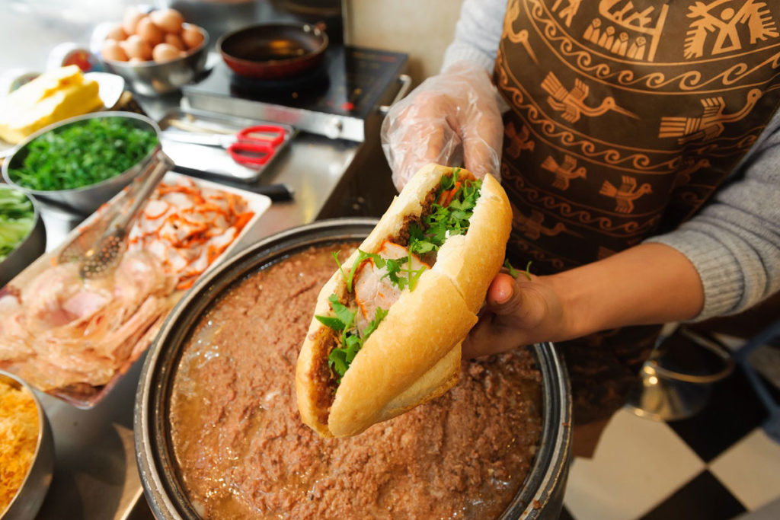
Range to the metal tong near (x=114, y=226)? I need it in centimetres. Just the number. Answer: 70.6
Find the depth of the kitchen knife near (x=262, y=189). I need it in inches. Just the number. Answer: 31.5
